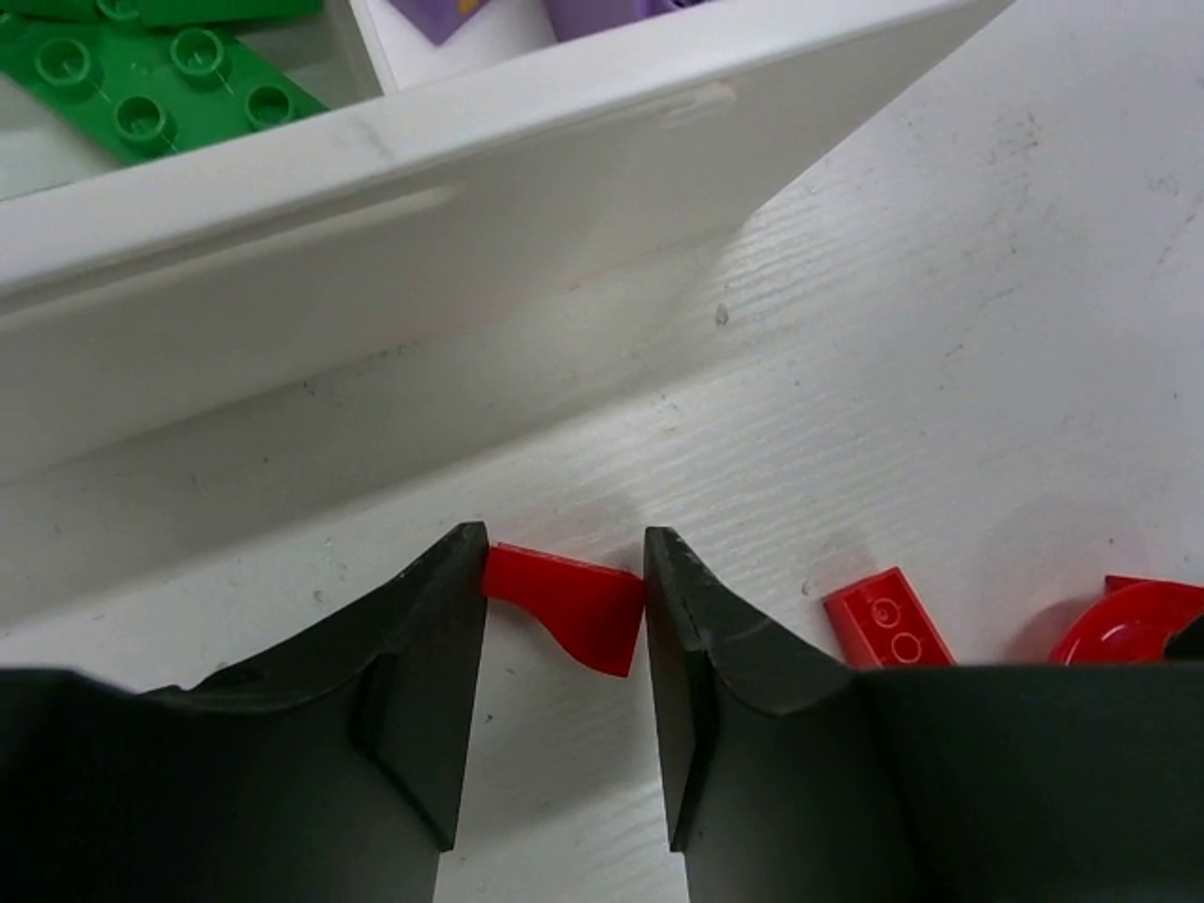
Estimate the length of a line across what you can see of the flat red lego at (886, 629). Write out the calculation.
Real size: about 2.0 cm
Edge pixels: (842, 649), (926, 613)
Size in pixels = sqrt((926 - 842)^2 + (649 - 613)^2) = 91 px
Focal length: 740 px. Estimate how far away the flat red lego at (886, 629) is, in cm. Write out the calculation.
Distance = focal length * real size / size in pixels = 740 * 2.0 / 91 = 16.3 cm
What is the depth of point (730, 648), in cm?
8.4
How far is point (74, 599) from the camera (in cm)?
14.3
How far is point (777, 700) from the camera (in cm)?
6.4
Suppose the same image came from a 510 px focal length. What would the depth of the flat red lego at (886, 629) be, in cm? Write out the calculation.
Distance = focal length * real size / size in pixels = 510 * 2.0 / 91 = 11.2 cm
